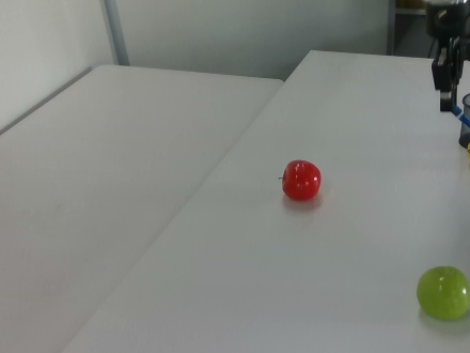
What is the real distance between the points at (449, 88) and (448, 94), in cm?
2.7
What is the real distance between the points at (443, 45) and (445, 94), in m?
0.086
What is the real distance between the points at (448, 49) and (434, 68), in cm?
3.7
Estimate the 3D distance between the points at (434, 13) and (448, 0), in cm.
3.3
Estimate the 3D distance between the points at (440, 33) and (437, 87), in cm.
8.5
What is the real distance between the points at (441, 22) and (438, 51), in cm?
4.4
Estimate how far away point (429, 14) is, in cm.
103.6
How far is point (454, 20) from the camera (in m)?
1.017
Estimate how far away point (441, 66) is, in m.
1.029
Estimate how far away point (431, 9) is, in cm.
103.3
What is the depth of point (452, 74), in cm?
106.9
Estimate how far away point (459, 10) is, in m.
1.009
